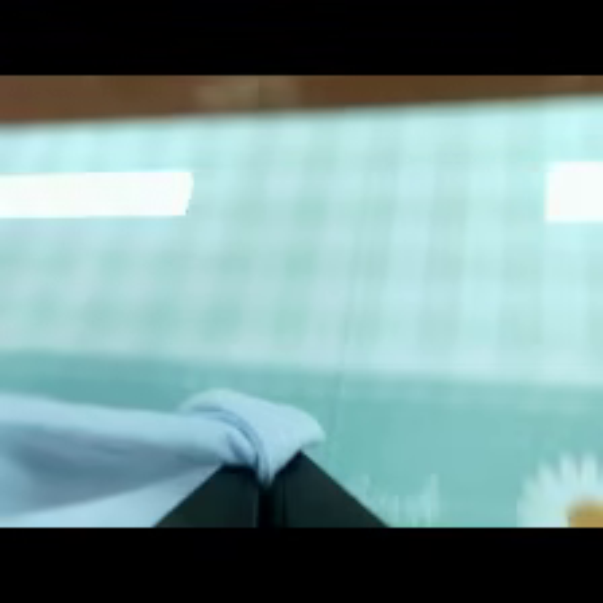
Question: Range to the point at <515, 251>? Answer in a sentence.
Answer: The point at <515, 251> sits 630 millimetres from the camera.

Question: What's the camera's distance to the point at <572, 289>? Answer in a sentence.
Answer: The distance from the camera to the point at <572, 289> is 598 millimetres.

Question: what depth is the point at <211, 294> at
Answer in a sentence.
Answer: The image puts the point at <211, 294> at a depth of 702 millimetres.

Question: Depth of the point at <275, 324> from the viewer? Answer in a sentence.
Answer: The distance from the camera to the point at <275, 324> is 666 millimetres.

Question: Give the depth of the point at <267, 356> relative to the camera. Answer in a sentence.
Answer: The estimated depth of the point at <267, 356> from the camera is 651 millimetres.

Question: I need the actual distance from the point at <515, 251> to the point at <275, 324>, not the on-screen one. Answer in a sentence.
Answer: The 3D distance between the point at <515, 251> and the point at <275, 324> comes to 257 millimetres.

